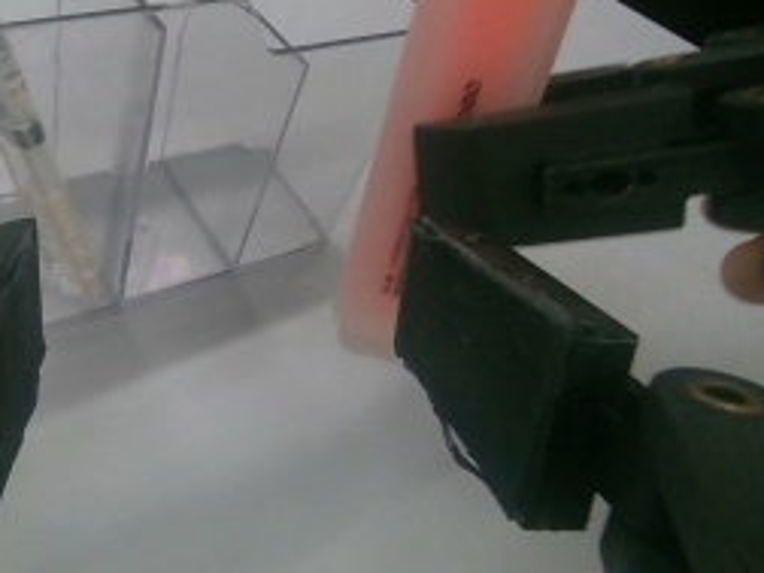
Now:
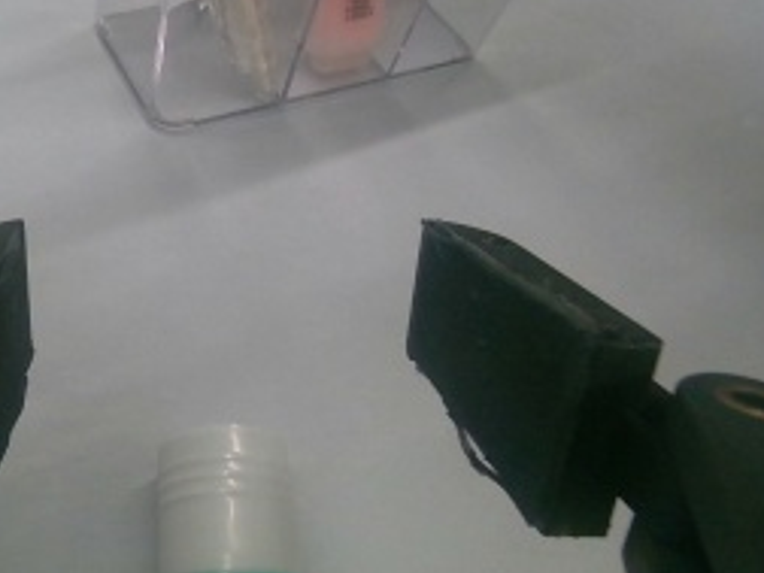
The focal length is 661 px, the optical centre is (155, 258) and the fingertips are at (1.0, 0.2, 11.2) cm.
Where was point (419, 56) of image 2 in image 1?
[268, 241]
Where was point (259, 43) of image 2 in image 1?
[79, 255]
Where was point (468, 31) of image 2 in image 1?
[321, 209]
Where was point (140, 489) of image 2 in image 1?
out of view
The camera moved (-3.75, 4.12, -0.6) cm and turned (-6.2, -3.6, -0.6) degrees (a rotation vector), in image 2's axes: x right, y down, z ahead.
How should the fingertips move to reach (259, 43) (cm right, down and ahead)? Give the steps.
In image 1: (79, 255)
Lens distortion: small
Corrected for the turn = (79, 255) rotated by (6.2, 3.6, 0.6) degrees = (121, 183)
Parallax in y = 183 − 43 = 140 px
Pixels from centre = 183 − 258 = -75 px
Depth = (focal length × move down − pixels from centre × move ahead) / parallax = (661 × 4.12 − (-75) × (-0.6)) / 140 = (2723.32 − 45) / 140 = 2678.32 / 140 = 19.1 cm
Right of the camera = (x − centre x) × depth / focal length = (259 − 155) × 19.1 / 661 = 3.0 cm
Down from the camera = (y − centre y) × depth / focal length = (43 − 258) × 19.1 / 661 = -6.2 cm
From the fingertips = (right, down, depth) − fingertips = (3.0, -6.2, 19.1) − (1.0, 0.2, 11.2) = (2.0, -6.4, 7.9) cm
Is that point where the fingertips would close? no
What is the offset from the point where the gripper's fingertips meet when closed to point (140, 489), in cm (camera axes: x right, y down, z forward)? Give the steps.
In image 1: out of view, so can't triangulate
Estimated depth ≈ 13.9 cm
Right of the camera = (x − centre x) × depth / focal length = (140 − 155) × 13.9 / 661 = -0.3 cm
Down from the camera = (y − centre y) × depth / focal length = (489 − 258) × 13.9 / 661 = 4.9 cm
From the fingertips = (right, down, depth) − fingertips = (-0.3, 4.9, 13.9) − (1.0, 0.2, 11.2) = (-1.3, 4.7, 2.7) cm
Is that point where the fingertips would close? no
